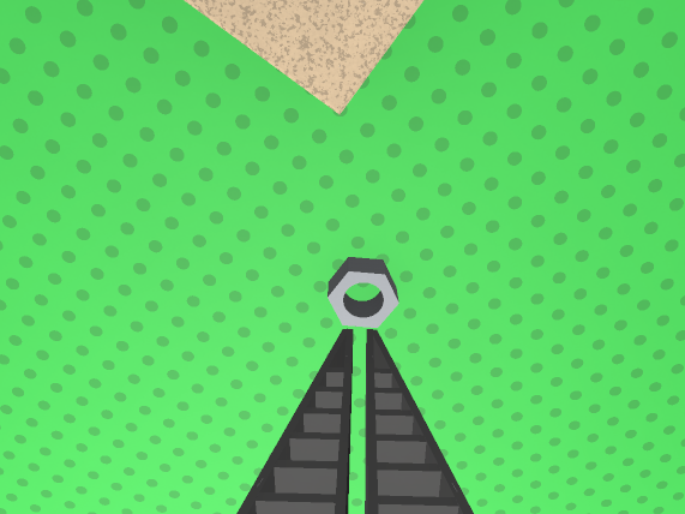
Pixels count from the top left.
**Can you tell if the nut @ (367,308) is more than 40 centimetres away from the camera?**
no

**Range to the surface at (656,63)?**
about 16.3 centimetres

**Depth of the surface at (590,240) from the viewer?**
about 18.7 centimetres

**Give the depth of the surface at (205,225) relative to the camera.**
about 18.5 centimetres

